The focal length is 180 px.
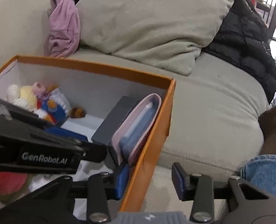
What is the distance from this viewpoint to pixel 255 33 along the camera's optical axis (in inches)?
16.45

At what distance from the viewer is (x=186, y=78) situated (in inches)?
14.69

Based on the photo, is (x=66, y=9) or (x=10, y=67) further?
(x=66, y=9)

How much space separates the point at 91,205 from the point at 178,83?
0.332m

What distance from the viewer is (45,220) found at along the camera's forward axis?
0.159 feet

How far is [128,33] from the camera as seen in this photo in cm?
39.9

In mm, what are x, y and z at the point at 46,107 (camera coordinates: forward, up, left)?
(247, 9, 142)

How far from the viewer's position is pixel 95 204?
6.4 centimetres

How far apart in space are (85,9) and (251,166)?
1.797 ft

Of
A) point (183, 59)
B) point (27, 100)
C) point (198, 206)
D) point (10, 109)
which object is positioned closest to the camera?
point (198, 206)

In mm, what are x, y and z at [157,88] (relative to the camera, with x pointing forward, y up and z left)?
(206, 28, -22)

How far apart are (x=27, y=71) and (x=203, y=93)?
0.353 meters

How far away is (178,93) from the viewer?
1.129 feet

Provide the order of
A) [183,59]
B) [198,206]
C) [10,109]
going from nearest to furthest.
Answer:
[198,206] < [10,109] < [183,59]

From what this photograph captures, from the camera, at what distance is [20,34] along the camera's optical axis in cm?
39.1

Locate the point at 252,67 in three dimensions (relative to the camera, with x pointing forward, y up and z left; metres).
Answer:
(0.410, 0.132, -0.318)

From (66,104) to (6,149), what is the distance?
23.0cm

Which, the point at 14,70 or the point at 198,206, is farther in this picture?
the point at 14,70

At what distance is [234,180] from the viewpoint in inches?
3.13

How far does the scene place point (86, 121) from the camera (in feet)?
0.986

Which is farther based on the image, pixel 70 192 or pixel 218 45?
pixel 218 45

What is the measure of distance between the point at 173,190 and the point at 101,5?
47.9 centimetres

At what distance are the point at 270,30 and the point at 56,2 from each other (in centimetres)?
236.7
